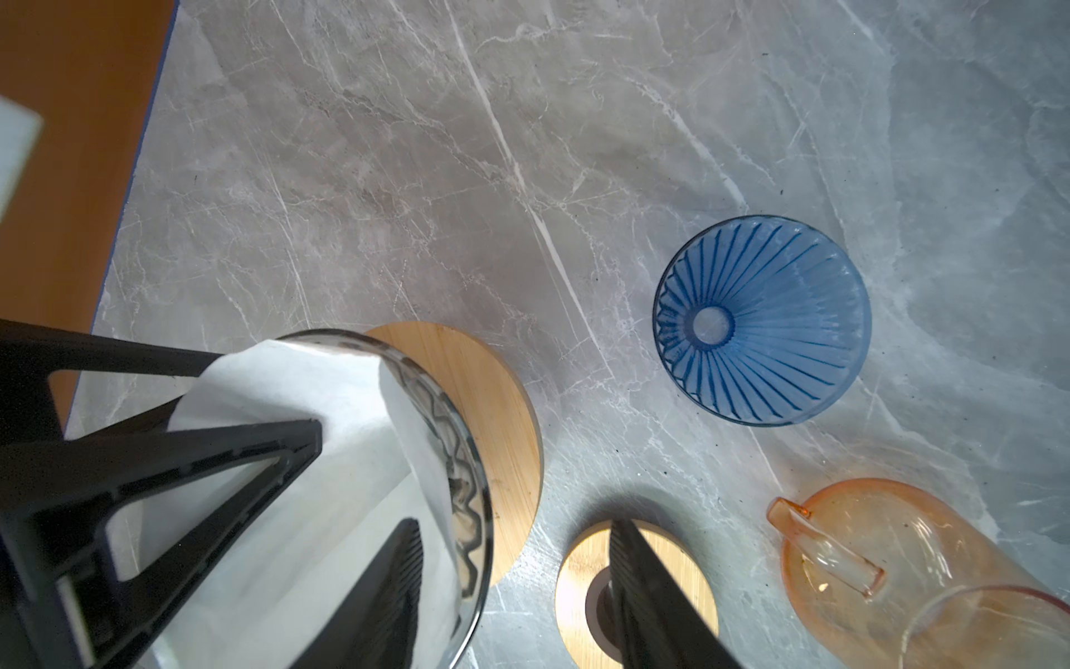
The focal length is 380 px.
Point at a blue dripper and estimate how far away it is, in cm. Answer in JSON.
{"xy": [761, 321], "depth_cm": 22.5}
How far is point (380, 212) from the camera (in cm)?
31.4
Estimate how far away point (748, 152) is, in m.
0.257
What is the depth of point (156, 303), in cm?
36.1
